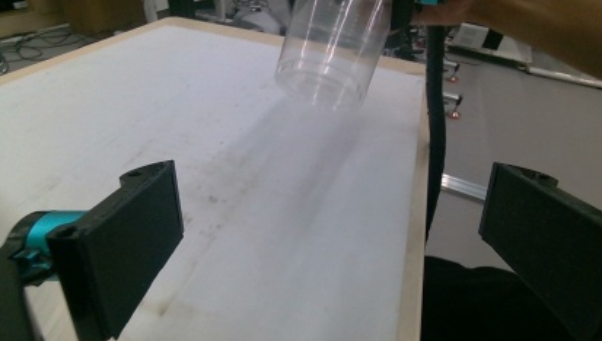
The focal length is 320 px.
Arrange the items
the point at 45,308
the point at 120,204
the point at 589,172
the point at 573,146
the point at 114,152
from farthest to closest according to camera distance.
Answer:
1. the point at 573,146
2. the point at 589,172
3. the point at 114,152
4. the point at 45,308
5. the point at 120,204

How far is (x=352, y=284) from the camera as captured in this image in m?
0.22

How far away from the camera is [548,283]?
75 millimetres

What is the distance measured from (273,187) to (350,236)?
0.08 meters

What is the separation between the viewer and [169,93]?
0.41 m

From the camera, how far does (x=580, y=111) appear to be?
81.26 inches

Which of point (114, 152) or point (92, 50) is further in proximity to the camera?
point (92, 50)

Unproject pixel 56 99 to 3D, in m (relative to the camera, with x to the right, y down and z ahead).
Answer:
(-0.292, -0.085, 0.375)

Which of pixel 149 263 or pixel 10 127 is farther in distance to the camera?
pixel 10 127

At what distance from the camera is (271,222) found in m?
0.26

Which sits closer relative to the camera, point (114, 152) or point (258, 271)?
point (258, 271)

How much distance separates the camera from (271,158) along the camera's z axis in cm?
32.3

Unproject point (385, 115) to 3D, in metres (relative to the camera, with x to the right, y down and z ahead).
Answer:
(0.111, -0.072, 0.415)

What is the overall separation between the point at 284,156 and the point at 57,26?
2765 mm

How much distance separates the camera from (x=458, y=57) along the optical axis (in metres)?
2.72

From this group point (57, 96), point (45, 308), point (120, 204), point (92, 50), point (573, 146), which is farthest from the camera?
point (573, 146)

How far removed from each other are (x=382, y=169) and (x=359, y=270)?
12.7cm

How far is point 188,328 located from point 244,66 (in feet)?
1.32

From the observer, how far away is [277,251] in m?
0.24

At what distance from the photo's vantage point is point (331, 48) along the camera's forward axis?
0.542ft

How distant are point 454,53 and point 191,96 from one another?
299.1cm

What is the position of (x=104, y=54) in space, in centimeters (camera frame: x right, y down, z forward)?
(-30.8, -18.2, 49.2)

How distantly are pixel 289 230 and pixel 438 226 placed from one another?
1.07 m
